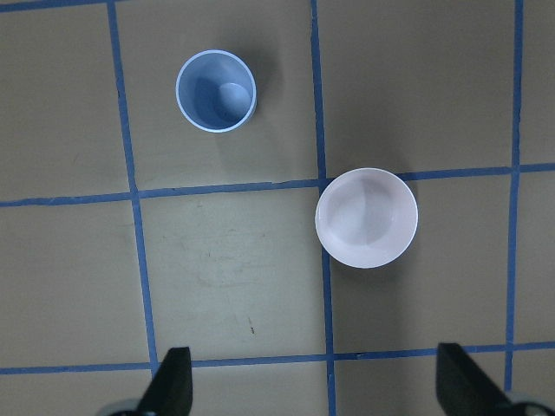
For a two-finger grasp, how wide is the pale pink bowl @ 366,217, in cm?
11.8
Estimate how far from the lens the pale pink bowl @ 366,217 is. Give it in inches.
19.0
